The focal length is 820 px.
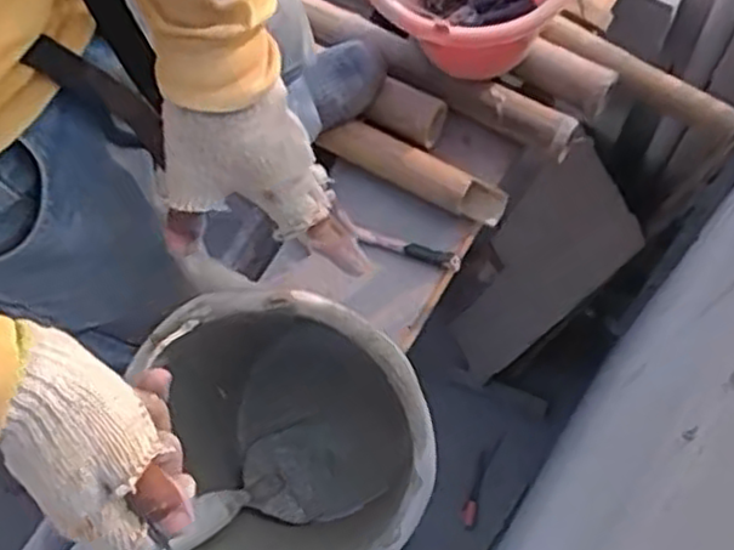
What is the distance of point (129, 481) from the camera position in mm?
395

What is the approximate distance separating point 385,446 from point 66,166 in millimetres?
335

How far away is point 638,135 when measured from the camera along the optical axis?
1906 mm

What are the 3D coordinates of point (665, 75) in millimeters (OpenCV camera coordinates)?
(464, -300, 1284)

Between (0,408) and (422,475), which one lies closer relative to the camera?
(0,408)

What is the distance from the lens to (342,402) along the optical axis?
2.368 feet

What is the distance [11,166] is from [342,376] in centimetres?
31.5

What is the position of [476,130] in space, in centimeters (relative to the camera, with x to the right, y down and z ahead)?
(17.4, -21.6, 130.2)

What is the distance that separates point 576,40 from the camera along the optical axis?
1279 millimetres

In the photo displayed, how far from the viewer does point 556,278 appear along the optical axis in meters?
2.182

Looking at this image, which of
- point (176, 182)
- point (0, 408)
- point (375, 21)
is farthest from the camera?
point (375, 21)

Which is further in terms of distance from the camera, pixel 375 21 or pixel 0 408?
pixel 375 21

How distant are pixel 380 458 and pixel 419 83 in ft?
2.472

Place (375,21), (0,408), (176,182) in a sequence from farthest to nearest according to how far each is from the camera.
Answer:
(375,21)
(176,182)
(0,408)

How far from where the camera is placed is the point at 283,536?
66.8 centimetres

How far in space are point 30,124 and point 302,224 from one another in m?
0.170

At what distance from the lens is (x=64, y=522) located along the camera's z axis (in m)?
0.405

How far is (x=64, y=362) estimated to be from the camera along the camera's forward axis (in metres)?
0.407

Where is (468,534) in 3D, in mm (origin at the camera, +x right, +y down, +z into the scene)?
(346, 876, 2638)

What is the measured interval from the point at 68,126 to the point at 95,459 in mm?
244

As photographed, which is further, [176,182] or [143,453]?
[176,182]

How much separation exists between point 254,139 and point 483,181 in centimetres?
76.3

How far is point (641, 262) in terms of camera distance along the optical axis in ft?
7.097
